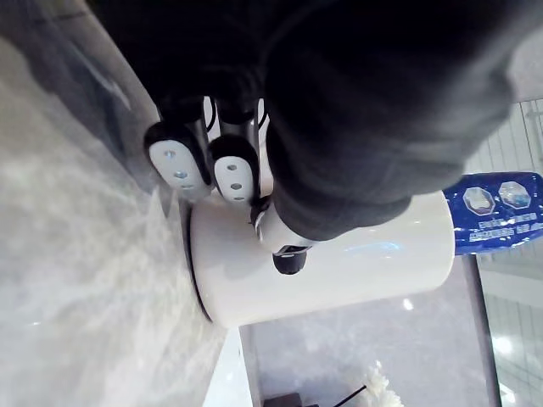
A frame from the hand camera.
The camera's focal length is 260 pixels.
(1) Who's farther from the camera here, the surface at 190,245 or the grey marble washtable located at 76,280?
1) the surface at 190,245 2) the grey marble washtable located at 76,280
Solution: 1)
